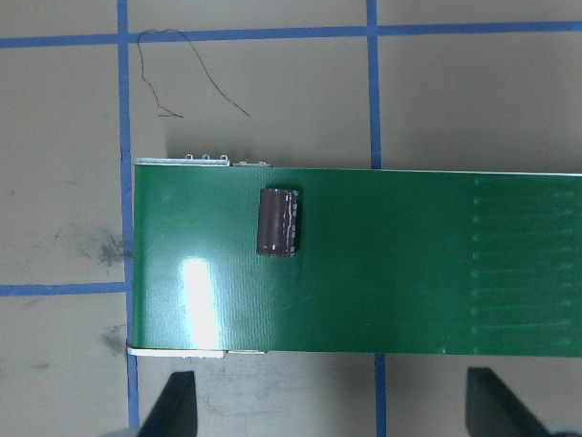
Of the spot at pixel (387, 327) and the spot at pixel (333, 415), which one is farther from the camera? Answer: The farther one is the spot at pixel (333, 415).
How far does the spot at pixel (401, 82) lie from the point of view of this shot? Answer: Around 43.0 cm.
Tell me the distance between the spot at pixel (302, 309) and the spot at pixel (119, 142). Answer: Just about 24.1 cm.
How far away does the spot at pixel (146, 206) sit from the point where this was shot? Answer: It's 36.4 cm away.
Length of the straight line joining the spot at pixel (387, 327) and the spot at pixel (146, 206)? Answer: Somewhere around 22.3 cm.
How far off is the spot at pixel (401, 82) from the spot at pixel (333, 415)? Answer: Looks like 33.2 cm.
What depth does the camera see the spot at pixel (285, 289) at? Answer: I'd say 36.7 cm.
